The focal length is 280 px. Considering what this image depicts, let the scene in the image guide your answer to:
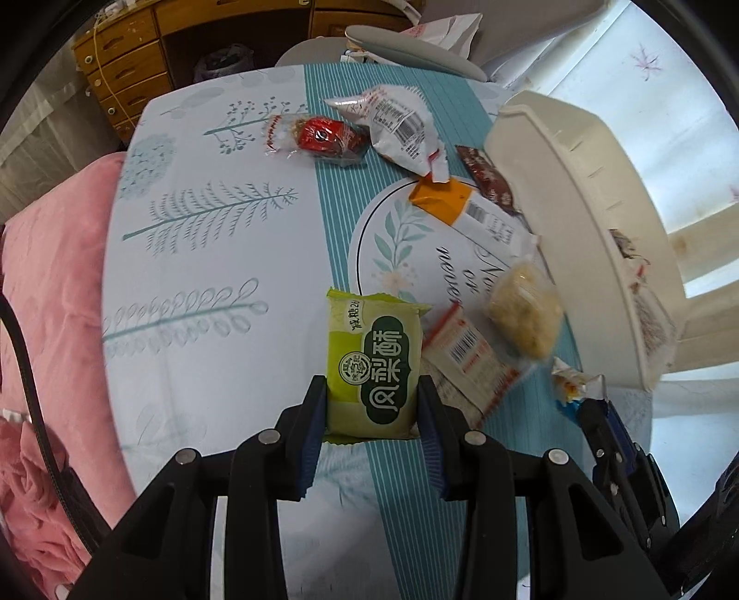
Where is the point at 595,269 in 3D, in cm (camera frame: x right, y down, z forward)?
(20.0, -3.8, 18.9)

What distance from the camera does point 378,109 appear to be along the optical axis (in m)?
0.18

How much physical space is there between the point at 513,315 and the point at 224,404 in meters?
0.23

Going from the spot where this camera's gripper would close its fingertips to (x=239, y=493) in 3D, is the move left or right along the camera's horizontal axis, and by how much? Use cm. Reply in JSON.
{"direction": "left", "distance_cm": 3.2}

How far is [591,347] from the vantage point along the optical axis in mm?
217

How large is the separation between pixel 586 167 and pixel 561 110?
0.457 feet

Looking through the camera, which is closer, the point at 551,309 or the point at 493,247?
the point at 551,309

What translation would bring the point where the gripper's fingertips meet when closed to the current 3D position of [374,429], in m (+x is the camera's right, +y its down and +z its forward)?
(0.003, 0.013, -0.020)

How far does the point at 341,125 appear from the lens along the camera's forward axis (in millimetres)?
199

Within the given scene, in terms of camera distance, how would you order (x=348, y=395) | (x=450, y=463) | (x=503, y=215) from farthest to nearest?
(x=503, y=215)
(x=348, y=395)
(x=450, y=463)

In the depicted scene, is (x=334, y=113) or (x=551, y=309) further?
(x=334, y=113)

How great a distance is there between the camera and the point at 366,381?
0.12 metres

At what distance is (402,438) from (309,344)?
0.348ft

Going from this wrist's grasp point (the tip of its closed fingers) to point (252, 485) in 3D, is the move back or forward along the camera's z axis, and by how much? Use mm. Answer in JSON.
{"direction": "back", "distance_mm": 71}

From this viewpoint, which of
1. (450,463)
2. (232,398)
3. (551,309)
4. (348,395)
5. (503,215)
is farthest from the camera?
(503,215)

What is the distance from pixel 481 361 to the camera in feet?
0.66

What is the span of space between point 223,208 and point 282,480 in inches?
8.29

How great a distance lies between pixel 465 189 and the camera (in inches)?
8.77

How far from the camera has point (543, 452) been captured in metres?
0.21

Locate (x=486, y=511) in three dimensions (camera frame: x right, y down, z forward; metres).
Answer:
(0.028, 0.046, 0.050)

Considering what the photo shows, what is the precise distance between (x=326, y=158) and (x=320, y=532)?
301mm

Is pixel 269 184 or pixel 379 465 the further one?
pixel 269 184

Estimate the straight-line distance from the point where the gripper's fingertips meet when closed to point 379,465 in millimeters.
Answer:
96

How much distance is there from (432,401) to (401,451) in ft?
0.38

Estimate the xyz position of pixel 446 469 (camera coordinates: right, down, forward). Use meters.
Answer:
(0.022, 0.044, 0.069)

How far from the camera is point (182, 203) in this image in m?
0.19

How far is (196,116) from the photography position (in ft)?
0.69
